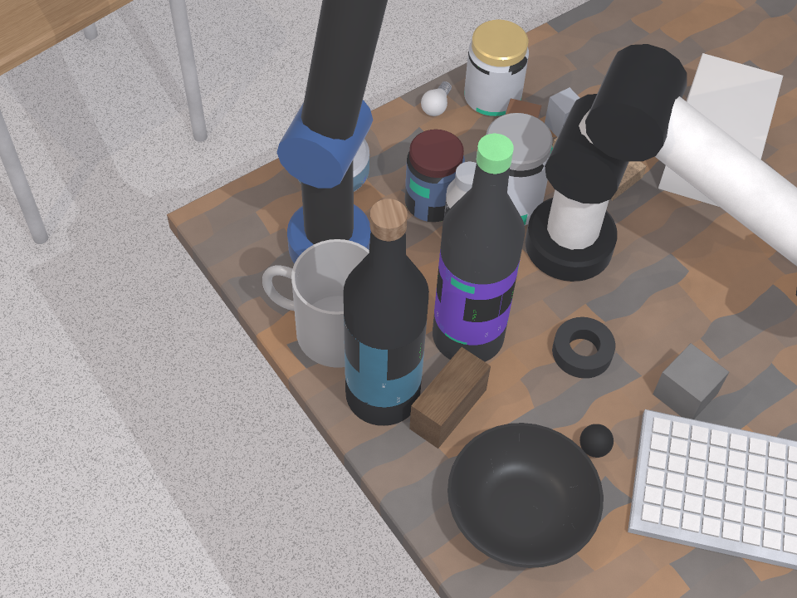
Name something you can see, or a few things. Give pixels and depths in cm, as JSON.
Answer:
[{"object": "mug", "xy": [322, 291], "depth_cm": 124.6}, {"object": "bottle", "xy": [479, 258], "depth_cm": 106.4}]

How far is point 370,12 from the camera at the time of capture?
3.147ft

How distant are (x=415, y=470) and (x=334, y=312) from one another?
0.574 ft

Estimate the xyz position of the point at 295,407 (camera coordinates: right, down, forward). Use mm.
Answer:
(-179, 189, 2061)

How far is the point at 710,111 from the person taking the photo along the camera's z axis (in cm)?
131.7

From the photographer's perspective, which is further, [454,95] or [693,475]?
[454,95]

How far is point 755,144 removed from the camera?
4.239 ft

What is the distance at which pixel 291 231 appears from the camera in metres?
1.266

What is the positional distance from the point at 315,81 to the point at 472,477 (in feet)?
1.318

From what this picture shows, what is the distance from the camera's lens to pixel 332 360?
120.4 centimetres

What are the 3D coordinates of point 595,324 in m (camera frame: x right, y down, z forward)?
(0.205, 0.026, 1.231)

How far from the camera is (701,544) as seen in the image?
1110 mm

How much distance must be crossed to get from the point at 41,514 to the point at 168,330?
394mm

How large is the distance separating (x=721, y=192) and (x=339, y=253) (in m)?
0.376

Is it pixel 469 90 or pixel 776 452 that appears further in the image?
pixel 469 90

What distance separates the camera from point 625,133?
3.524 feet

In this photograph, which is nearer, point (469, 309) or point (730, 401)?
point (469, 309)

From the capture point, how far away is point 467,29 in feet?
8.443
